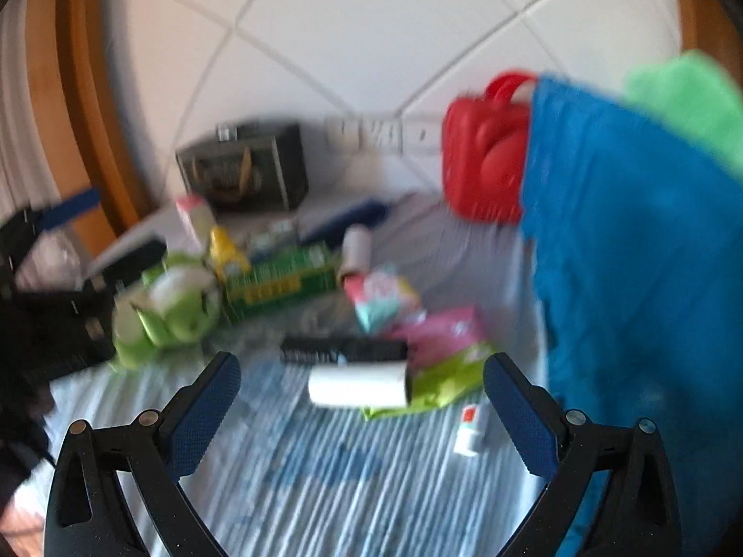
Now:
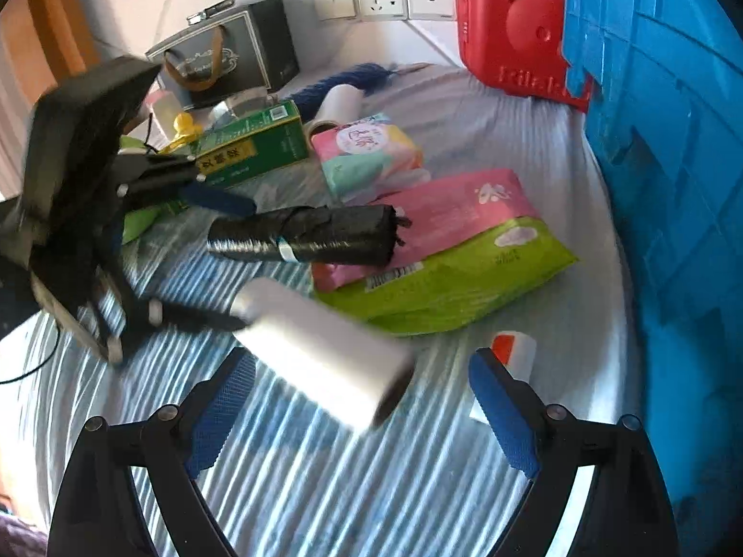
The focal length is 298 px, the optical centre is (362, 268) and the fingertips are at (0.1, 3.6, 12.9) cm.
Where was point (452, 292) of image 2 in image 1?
[440, 389]
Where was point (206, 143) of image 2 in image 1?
[261, 273]
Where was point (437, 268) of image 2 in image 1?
[431, 376]
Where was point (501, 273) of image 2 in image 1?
[468, 375]
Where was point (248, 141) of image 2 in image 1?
[297, 278]
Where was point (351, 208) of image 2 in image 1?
[382, 342]
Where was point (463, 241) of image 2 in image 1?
[446, 358]
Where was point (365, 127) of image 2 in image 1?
[383, 278]
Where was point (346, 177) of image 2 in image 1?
[376, 320]
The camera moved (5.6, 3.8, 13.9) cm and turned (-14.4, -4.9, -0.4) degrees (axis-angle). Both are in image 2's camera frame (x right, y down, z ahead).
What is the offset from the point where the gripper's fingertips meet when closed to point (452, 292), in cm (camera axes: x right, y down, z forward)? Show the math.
In image 1: (440, 389)
Lens distortion: too large to triangulate
Depth by eye ≈ 16.8 cm
Right of the camera ≈ 5.3 cm
Down from the camera ≈ 1.5 cm
From the fingertips = (right, down, depth) - fingertips = (5.3, 1.5, 16.8) - (0.1, 3.6, 12.9) = (5.2, -2.1, 3.9) cm
Is that point where the fingertips would close? no
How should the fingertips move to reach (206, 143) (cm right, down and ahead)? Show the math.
In image 1: (261, 273)
Lens distortion: too large to triangulate
Depth by eye ≈ 25.9 cm
Right of the camera ≈ -16.2 cm
Down from the camera ≈ -13.0 cm
From the fingertips = (right, down, depth) - fingertips = (-16.2, -13.0, 25.9) - (0.1, 3.6, 12.9) = (-16.3, -16.6, 13.0) cm
Is that point where the fingertips would close? no
